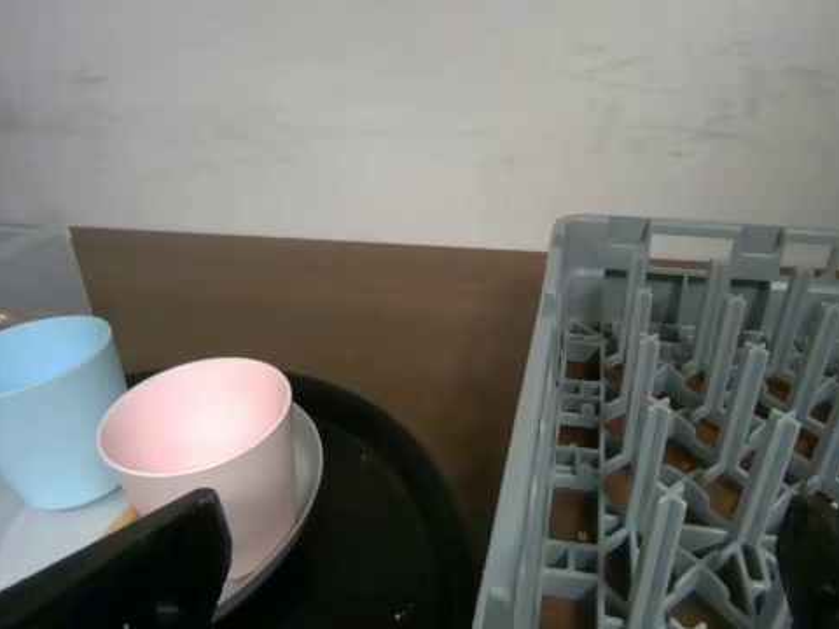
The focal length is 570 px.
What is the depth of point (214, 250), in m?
0.626
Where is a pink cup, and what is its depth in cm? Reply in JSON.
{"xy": [194, 434], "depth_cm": 27.6}
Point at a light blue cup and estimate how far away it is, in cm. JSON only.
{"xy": [35, 430], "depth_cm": 26.3}
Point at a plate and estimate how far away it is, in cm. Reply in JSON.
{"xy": [4, 539], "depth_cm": 28.7}
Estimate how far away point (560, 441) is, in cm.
34.6
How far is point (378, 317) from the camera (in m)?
0.502
